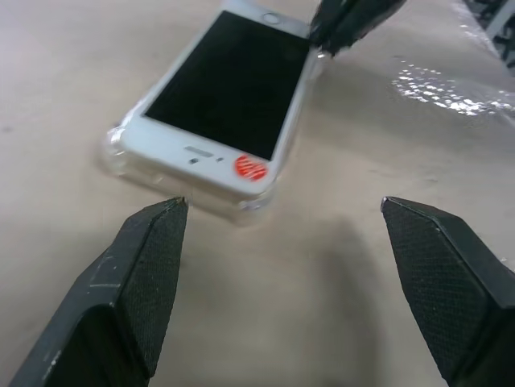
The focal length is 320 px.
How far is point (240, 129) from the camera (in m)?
0.119
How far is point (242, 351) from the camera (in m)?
0.082
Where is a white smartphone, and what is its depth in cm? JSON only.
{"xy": [215, 122], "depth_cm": 11.9}
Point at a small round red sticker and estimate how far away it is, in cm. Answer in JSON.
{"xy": [253, 169], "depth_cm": 10.8}
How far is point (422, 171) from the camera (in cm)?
13.8
